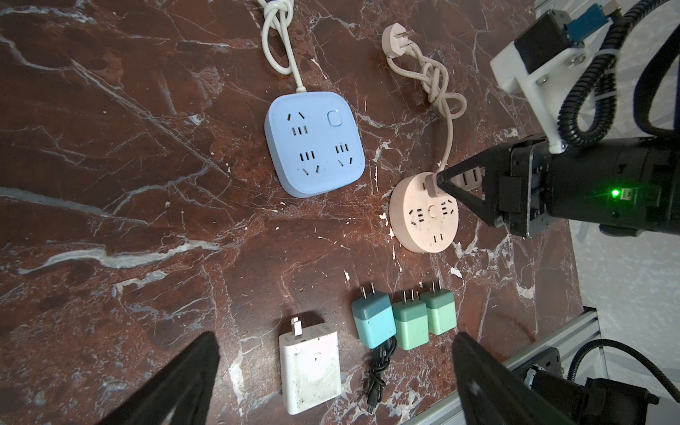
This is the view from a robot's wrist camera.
Operator: If the picture loses rows of pixels from its bottom, does the blue square power strip outlast the white charger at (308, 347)?
Robot: Yes
Operator: If the photo were flipped upside down, which of the white charger or the blue square power strip would end up nearer the top edge?
Robot: The white charger
